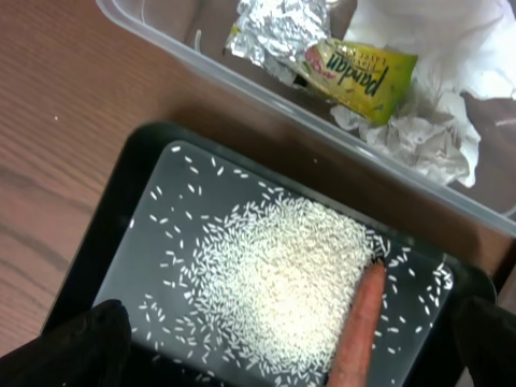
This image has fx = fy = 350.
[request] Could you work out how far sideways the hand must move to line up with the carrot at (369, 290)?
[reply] The left/right displacement of the carrot relative to the tool tip is 5.8cm right.
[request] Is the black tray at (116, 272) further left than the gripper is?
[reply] Yes
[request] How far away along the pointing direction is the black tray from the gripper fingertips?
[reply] Depth-wise, along the approach, the black tray lies in front of the fingers by 13.9cm.
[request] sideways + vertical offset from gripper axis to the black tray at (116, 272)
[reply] To line the gripper up with the black tray at (116, 272) in its own frame, it should move 13.1cm left and 9.7cm down.
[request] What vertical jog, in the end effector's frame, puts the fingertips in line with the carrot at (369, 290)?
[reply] In the end effector's frame, the vertical correction needed to align with the carrot at (369, 290) is 10.2cm down.
